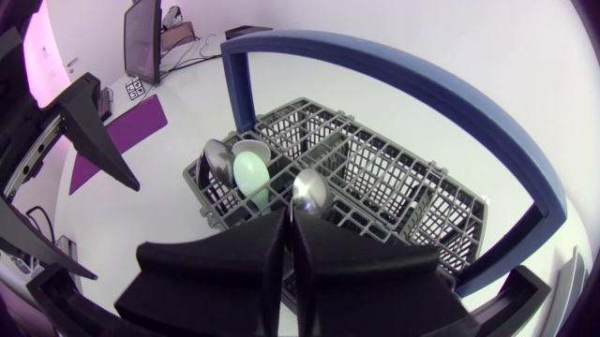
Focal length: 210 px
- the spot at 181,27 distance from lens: 1.539 metres
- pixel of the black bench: Black bench not found
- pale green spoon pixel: 251,173
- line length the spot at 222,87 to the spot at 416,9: 0.560 metres
